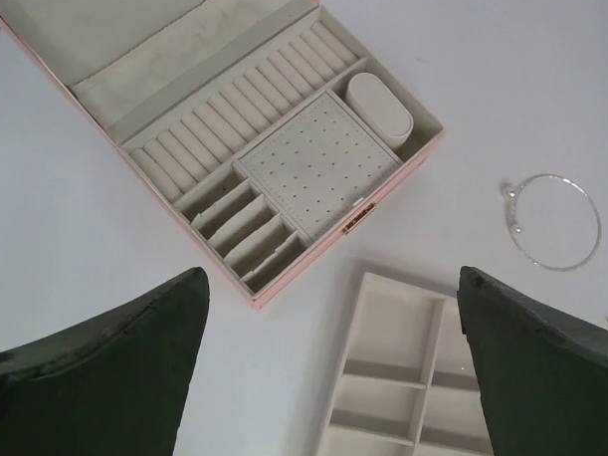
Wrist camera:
sensor-to-spot at pixel (248, 30) distance	38.3 centimeters
depth of the spot at pixel (241, 300)	41.6 centimeters
distance camera to the spot at pixel (84, 317)	40.7 centimeters
the spot at pixel (237, 84) observed depth	39.4 centimeters
distance from camera to the spot at pixel (392, 437)	36.7 centimeters
the spot at pixel (270, 141) distance from lens	37.7 centimeters
the spot at pixel (400, 362) depth (from camera)	40.3 centimeters
